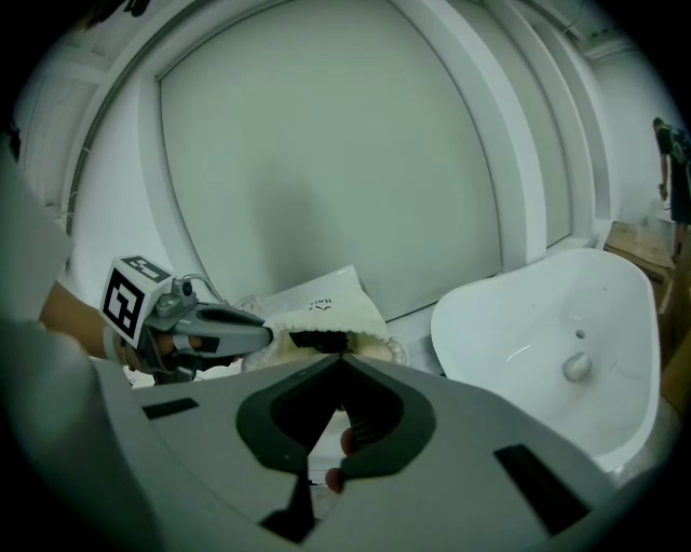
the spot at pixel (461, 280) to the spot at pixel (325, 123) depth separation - 0.24 m
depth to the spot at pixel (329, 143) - 0.55 m
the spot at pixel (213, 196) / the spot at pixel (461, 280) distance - 1.31 m
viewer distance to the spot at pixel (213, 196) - 0.60 m
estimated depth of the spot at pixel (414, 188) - 0.62 m
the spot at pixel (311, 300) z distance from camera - 0.58 m
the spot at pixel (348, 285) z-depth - 0.55 m
